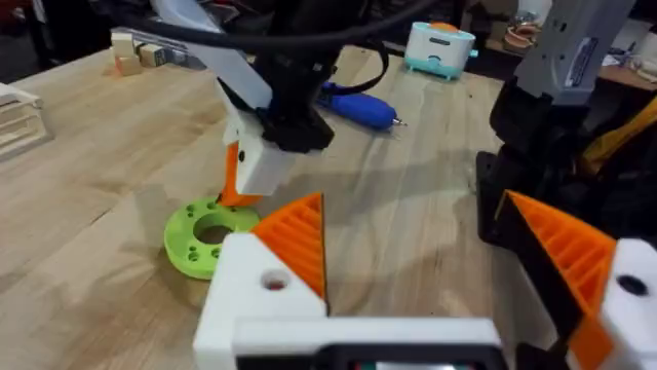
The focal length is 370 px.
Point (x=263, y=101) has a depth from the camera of 275 mm.
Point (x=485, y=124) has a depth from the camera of 665 mm.
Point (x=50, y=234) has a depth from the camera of 350 mm.
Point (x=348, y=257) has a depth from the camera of 377 mm.
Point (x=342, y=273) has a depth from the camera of 360 mm.
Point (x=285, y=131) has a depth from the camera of 279 mm.
